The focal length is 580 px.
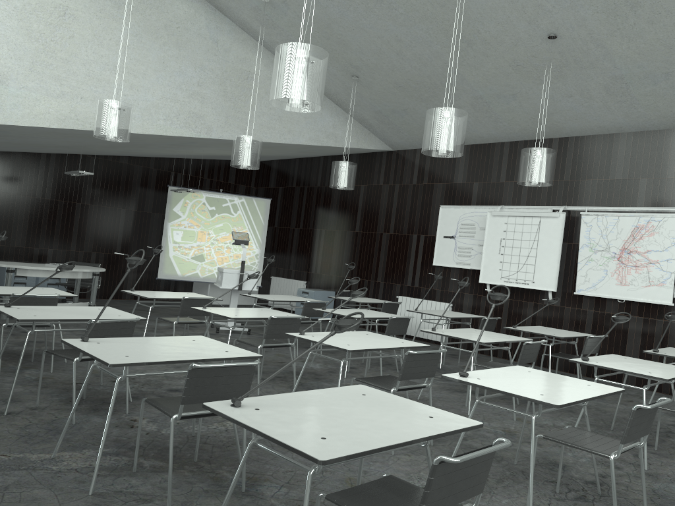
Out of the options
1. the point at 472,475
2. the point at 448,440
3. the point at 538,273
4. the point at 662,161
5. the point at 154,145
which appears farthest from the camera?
the point at 154,145

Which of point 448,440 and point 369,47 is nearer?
point 448,440

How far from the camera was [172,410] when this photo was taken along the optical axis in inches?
117

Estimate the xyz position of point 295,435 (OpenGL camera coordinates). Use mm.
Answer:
(-142, -622, -1986)

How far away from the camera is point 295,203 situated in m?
12.3

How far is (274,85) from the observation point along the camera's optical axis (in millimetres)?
3843

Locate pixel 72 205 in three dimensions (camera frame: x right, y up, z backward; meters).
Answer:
(-4.80, 0.87, -10.58)

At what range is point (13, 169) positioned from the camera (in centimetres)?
989

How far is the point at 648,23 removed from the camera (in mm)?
5746

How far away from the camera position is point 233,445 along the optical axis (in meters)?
3.75

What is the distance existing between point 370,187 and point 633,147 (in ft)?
15.0

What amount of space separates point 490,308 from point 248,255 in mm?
5064

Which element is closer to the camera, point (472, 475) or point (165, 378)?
point (472, 475)

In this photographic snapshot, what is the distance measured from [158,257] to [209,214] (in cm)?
147

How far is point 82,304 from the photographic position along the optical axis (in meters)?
8.17

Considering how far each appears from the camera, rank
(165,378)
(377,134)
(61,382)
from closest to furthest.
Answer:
(61,382) → (165,378) → (377,134)

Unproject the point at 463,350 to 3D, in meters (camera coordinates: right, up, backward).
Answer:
(1.15, -0.89, -5.34)

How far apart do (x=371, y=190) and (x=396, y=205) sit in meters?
0.70

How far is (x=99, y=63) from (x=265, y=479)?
5533 millimetres

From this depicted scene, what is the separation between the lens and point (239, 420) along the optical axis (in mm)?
2099

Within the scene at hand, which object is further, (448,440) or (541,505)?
(448,440)

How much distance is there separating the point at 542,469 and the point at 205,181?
32.7 feet

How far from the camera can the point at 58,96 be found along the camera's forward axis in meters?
6.54
